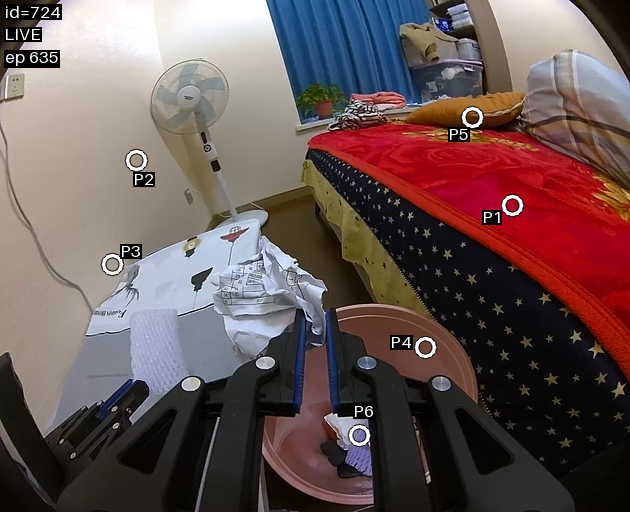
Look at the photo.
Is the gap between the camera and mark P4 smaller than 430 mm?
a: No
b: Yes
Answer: b
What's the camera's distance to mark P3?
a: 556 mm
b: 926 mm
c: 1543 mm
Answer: a
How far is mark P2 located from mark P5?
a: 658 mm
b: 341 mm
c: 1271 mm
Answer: c
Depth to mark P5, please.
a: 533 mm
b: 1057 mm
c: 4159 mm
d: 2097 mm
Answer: a
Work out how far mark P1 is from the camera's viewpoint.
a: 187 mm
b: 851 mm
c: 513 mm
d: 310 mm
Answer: a
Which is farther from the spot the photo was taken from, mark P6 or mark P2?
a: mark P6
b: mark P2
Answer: b
